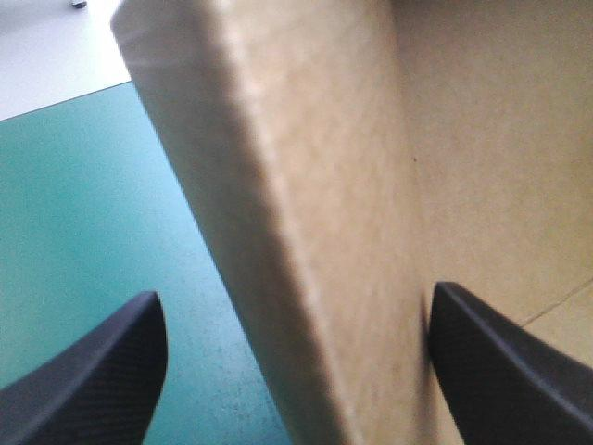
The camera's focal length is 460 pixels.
Give me the direct distance from pixel [60, 290] to pixel [15, 286]. In cm, please. Round it. Format: JSON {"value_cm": 4}
So how far away from us is pixel [47, 137] in this picture (cm)? Round it. Format: JSON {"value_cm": 47}
Work out how far pixel [244, 410] is from the camera's viewpoint. In cm, please. Round it. Format: JSON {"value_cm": 36}
Pixel [41, 112] — depth (cm)? Round it. Format: JSON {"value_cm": 48}
Which of these is closer to the viewer: pixel [60, 290] or pixel [452, 298]? Format: JSON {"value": "pixel [452, 298]"}
